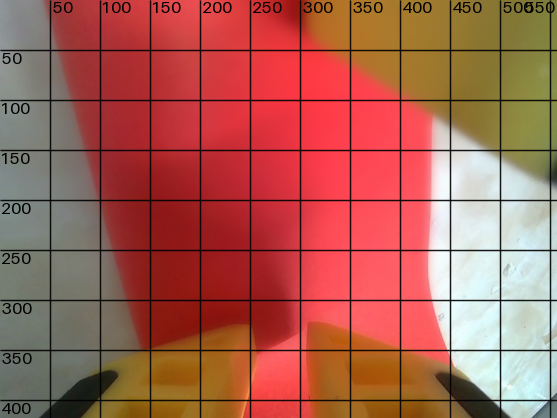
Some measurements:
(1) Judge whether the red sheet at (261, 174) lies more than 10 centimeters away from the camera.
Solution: no
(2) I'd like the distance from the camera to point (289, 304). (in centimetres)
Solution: 9.5 centimeters
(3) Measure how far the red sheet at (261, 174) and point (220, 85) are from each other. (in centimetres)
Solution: 2.1 centimeters
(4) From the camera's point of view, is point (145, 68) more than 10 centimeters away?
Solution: no
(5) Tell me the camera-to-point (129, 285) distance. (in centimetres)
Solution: 7.2 centimeters
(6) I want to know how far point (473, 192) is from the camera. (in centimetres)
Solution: 12.3 centimeters
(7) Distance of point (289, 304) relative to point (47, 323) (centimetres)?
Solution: 5.7 centimeters
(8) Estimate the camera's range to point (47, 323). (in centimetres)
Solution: 6.7 centimeters
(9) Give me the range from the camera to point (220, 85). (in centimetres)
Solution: 6.9 centimeters
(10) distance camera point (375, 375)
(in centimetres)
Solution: 7.2 centimeters
